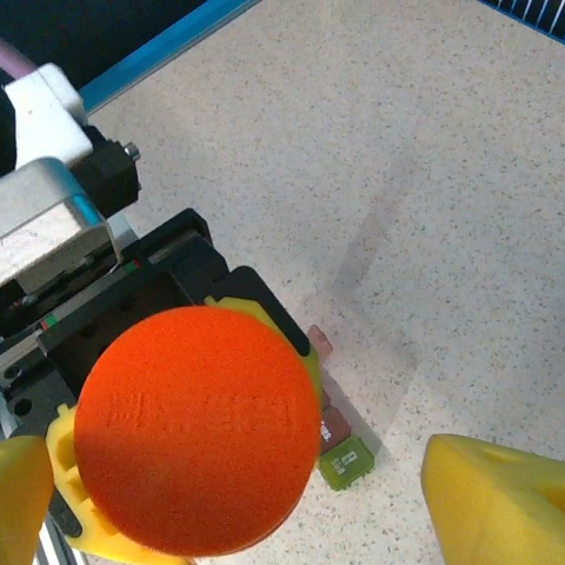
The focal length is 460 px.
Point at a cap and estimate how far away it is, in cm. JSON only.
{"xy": [193, 430], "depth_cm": 9.0}
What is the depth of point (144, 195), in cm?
56.5
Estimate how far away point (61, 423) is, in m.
0.14
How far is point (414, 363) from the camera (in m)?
0.40
